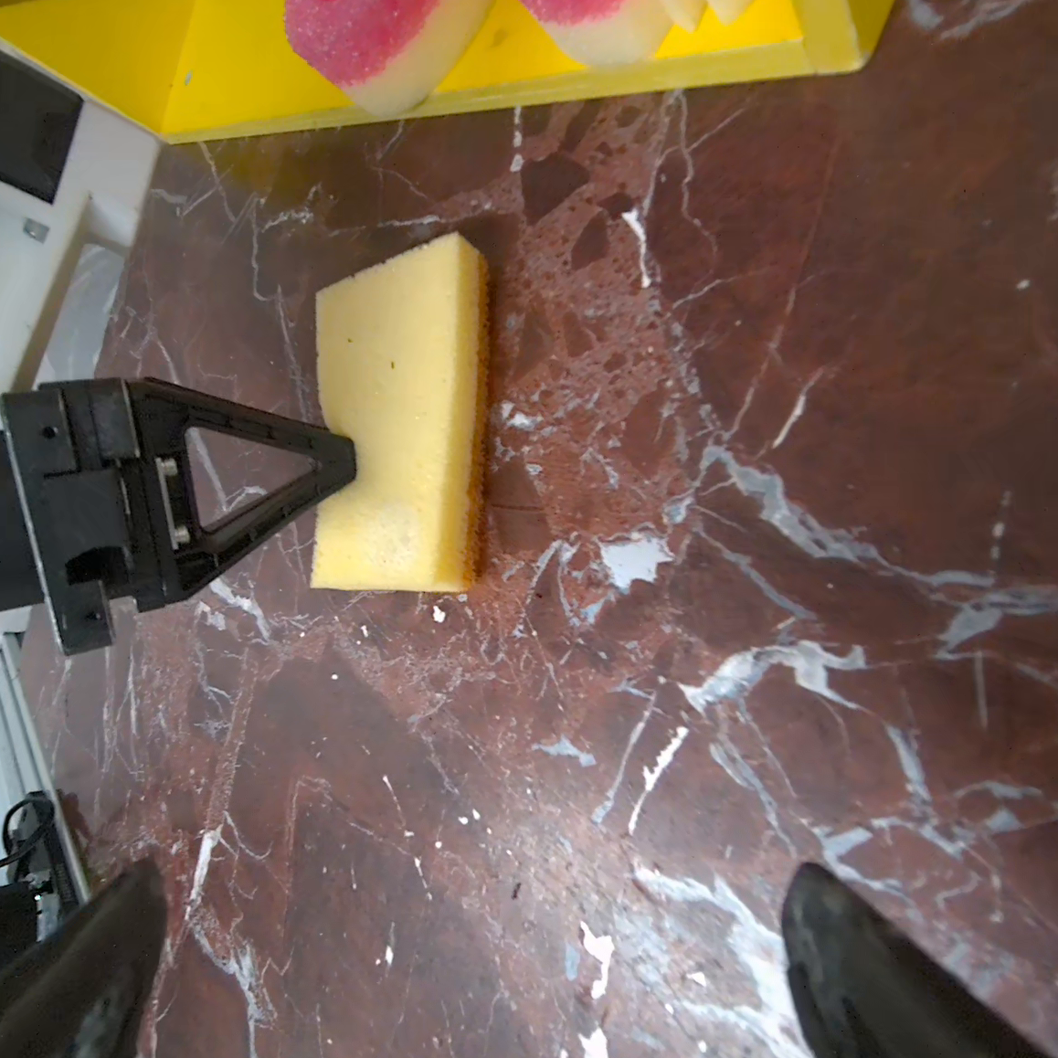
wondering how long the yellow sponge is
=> It comes to about 11.5 centimetres.
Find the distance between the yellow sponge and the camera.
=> Depth: 21.9 centimetres.
